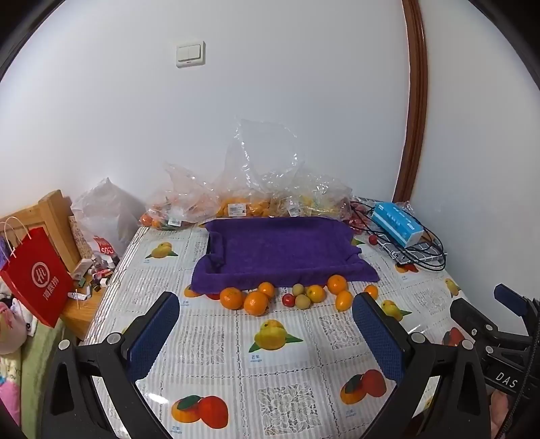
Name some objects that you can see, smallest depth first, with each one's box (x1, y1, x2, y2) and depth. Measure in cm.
1. red round fruit: [362, 369, 387, 397], 22.8 cm
2. orange fruit: [244, 290, 268, 316], 33.0 cm
3. orange fruit: [219, 287, 244, 310], 34.2 cm
4. orange fruit: [335, 290, 353, 312], 34.8 cm
5. red round fruit: [282, 293, 296, 307], 35.7 cm
6. orange fruit: [305, 285, 326, 303], 35.9 cm
7. orange fruit: [364, 284, 379, 300], 36.5 cm
8. orange fruit: [258, 282, 275, 298], 36.7 cm
9. orange fruit: [327, 275, 347, 295], 37.7 cm
10. orange fruit: [184, 284, 202, 298], 37.8 cm
11. purple towel: [191, 217, 379, 293], 47.6 cm
12. blue tissue pack: [371, 202, 424, 248], 48.4 cm
13. clear plastic bag: [140, 163, 220, 230], 49.7 cm
14. white plastic bag: [71, 178, 144, 257], 51.5 cm

